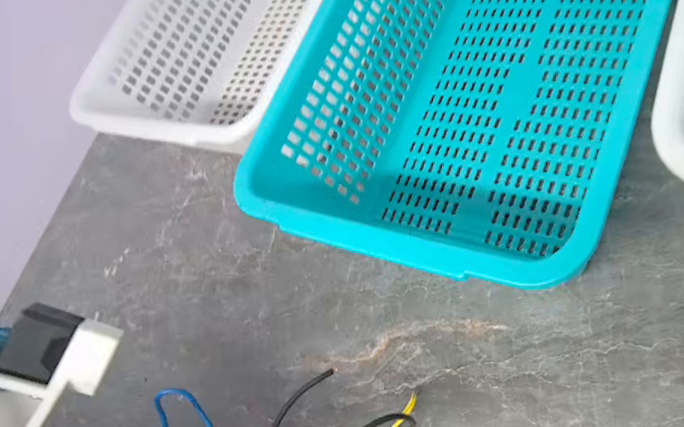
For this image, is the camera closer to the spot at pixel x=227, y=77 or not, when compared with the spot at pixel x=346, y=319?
No.

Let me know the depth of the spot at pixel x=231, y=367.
49.6 centimetres.

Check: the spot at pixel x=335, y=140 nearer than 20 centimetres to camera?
No.

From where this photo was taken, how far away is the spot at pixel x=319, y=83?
44.2 centimetres.

